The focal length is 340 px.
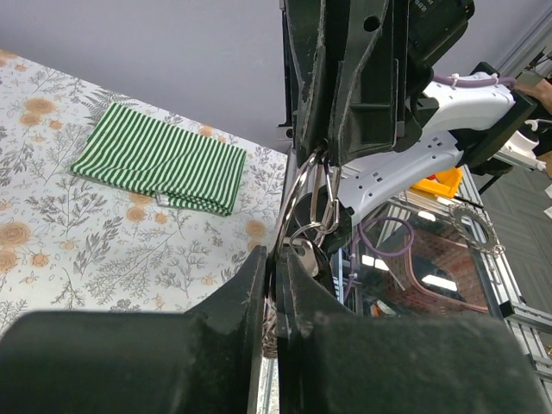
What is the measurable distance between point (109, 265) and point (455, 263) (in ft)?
2.308

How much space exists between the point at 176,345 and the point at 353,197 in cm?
47.8

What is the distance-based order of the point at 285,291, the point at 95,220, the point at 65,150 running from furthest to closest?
the point at 65,150 > the point at 95,220 > the point at 285,291

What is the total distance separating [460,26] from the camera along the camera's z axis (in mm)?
253

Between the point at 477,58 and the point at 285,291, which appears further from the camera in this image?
the point at 477,58

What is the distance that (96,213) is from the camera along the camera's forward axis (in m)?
0.509

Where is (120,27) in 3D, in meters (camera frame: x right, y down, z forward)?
(-0.311, -0.363, 0.653)

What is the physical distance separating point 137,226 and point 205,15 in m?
0.415

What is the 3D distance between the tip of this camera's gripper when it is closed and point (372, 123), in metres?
0.095

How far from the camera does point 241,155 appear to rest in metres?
0.692

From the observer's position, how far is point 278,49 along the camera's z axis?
2.162ft

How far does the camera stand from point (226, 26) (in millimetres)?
638

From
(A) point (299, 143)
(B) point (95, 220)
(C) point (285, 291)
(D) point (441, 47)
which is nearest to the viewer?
(C) point (285, 291)

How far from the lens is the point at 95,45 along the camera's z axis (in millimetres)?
681

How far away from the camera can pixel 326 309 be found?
3.14 inches

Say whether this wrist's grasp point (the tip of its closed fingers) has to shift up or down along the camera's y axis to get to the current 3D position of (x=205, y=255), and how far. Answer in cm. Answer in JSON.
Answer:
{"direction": "down", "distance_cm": 5.2}

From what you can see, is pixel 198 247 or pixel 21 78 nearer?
pixel 198 247

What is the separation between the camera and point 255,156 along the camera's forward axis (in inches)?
28.70

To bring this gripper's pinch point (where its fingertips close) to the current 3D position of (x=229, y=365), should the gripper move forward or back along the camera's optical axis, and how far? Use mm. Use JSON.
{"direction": "back", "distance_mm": 99}

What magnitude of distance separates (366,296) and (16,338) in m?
0.614

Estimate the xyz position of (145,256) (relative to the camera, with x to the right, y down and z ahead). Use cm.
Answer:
(-19.7, 6.7, 49.6)

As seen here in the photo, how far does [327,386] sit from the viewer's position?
30mm

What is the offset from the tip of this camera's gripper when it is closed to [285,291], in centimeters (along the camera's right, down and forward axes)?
(0.6, 0.3, -5.7)

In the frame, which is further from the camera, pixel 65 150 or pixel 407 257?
pixel 407 257

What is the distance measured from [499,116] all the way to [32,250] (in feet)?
2.127

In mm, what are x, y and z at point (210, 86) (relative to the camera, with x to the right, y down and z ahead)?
(-146, -271, 727)

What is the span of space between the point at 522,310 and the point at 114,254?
0.799 metres
